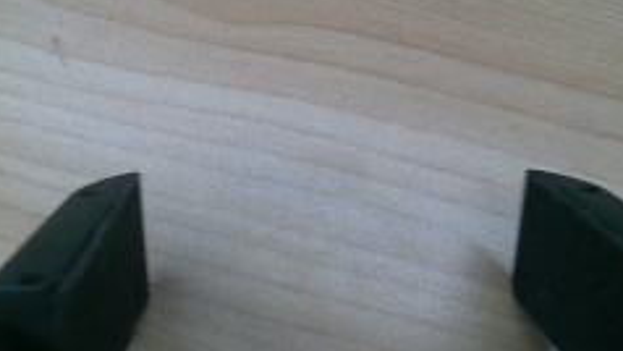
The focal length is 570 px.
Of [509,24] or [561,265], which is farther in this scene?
[509,24]

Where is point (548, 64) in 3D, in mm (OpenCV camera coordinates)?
(55, -26, 134)

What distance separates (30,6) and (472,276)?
12.0 cm

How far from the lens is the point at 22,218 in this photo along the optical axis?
0.11m

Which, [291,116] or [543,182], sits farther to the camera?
[291,116]

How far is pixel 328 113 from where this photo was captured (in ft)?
0.41

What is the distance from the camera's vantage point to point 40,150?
0.12 m

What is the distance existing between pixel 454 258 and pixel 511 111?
3.9cm

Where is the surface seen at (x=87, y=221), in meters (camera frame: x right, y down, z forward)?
(-0.029, 0.006, 0.072)

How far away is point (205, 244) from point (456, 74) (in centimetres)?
6.9

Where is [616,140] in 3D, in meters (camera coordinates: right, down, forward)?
(0.065, -0.008, 0.125)

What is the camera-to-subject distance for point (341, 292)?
0.345 ft

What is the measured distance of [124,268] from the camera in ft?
0.26

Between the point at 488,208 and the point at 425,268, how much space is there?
0.02 m

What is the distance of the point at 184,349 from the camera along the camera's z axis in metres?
0.10

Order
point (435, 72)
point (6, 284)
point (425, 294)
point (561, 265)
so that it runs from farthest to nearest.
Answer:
point (435, 72) → point (425, 294) → point (561, 265) → point (6, 284)

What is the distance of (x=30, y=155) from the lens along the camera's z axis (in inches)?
4.55

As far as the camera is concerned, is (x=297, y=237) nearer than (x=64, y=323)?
No

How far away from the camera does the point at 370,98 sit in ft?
0.42

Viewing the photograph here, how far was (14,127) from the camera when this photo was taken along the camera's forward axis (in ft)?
0.39

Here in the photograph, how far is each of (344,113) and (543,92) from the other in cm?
4.6

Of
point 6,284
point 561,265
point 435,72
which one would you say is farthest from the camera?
point 435,72

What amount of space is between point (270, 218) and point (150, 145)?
3.1 centimetres
